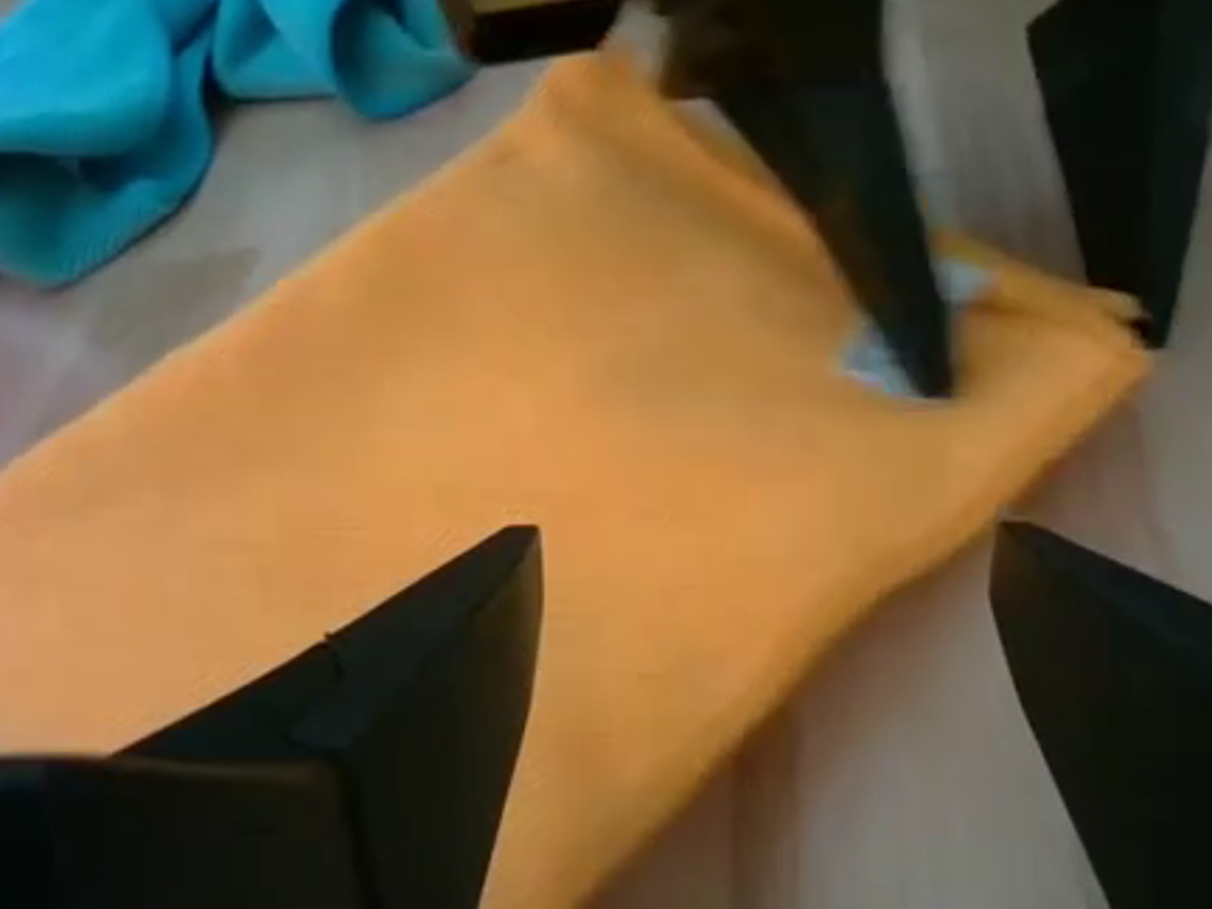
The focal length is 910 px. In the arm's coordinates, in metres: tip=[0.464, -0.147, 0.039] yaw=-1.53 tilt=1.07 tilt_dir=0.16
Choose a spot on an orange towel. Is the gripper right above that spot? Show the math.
Orange towel: at (542, 360)
Spot straight below the gripper: (813, 712)
Gap right in the picture ≈ -0.050 m
Gap up in the picture ≈ 0.078 m
Picture right, in the arm's axes = (cos(yaw), sin(yaw)) = (cos(-1.53), sin(-1.53)) = (0.041, -0.999)
Picture up, in the arm's axes = (-sin(yaw), cos(yaw)) = (0.999, 0.041)
Move = gap right × picture right + gap up × picture up = -0.050 × (0.041, -0.999) + 0.078 × (0.999, 0.041) = (0.076, 0.053) m
Goal = tip + move = (0.464, -0.147) + (0.076, 0.053) = (0.540, -0.094) m
Length of the move = √(0.076² + 0.053²) = 0.093 m
Lined up (within 0.02 m)? 0.093 ≥ 0.02, so no
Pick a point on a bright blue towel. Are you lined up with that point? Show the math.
Bright blue towel: at (43, 152)
Spot straight below the gripper: (813, 712)
Gap right in the picture ≈ -0.204 m
Gap up in the picture ≈ 0.169 m
Picture right, in the arm's axes = (cos(yaw), sin(yaw)) = (cos(-1.53), sin(-1.53)) = (0.041, -0.999)
Picture up, in the arm's axes = (-sin(yaw), cos(yaw)) = (0.999, 0.041)
Move = gap right × picture right + gap up × picture up = -0.204 × (0.041, -0.999) + 0.169 × (0.999, 0.041) = (0.160, 0.211) m
Goal = tip + move = (0.464, -0.147) + (0.160, 0.211) = (0.624, 0.064) m
Length of the move = √(0.160² + 0.211²) = 0.265 m
Lined up (within 0.02 m)? 0.265 ≥ 0.02, so no
